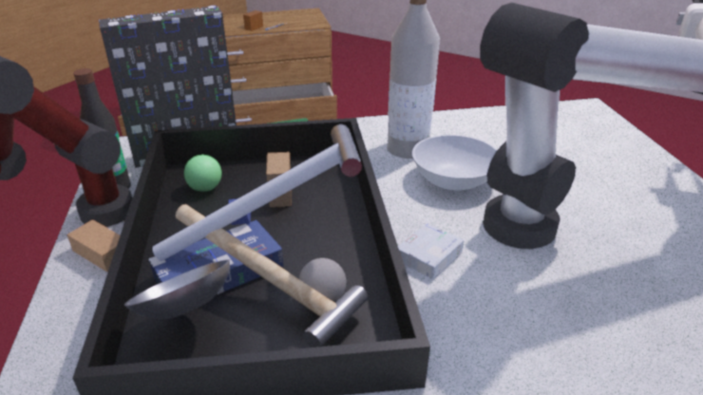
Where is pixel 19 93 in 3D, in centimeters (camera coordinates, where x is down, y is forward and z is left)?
(-14.3, 75.5, 45.7)

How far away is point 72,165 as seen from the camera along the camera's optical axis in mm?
2545

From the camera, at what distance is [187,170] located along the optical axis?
3.301 ft

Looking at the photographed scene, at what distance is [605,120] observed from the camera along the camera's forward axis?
129.5cm

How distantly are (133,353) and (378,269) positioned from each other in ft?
1.211

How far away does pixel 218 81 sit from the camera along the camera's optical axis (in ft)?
3.579

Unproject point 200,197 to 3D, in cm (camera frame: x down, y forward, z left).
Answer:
(0.1, 102.3, 27.8)

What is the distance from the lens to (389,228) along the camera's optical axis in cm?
82.9

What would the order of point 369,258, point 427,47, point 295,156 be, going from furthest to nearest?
point 295,156, point 427,47, point 369,258

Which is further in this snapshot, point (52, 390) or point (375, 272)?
point (375, 272)

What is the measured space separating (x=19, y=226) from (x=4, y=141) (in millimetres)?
1506

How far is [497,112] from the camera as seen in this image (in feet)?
4.362

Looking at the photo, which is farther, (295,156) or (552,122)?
(295,156)

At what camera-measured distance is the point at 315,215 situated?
98.0 centimetres

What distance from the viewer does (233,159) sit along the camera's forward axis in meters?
1.135

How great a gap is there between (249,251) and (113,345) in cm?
21.2

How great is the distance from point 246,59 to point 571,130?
1.456m
